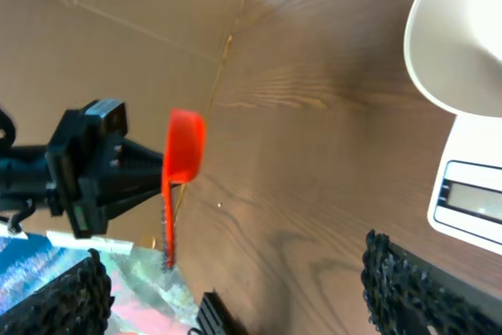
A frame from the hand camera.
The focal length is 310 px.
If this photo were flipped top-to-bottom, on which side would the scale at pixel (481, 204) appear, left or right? Right
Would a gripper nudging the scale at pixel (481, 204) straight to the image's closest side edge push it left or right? Right
